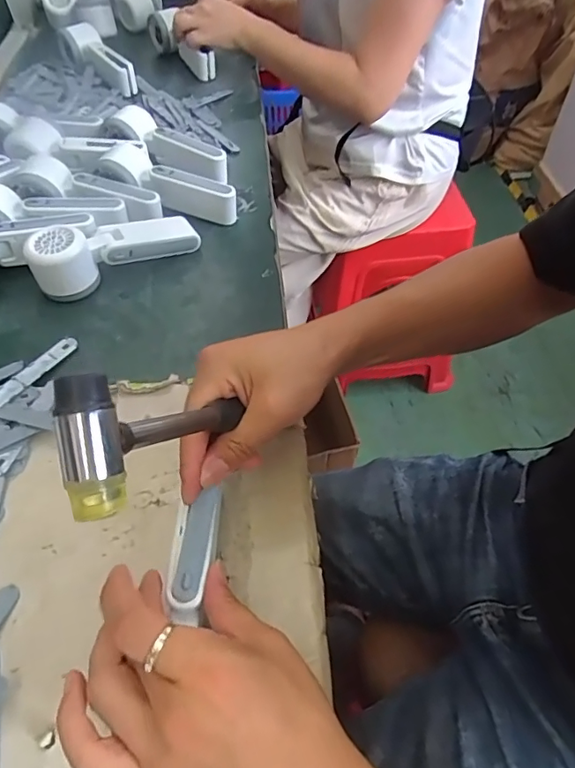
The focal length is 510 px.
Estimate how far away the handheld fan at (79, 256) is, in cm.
52.0
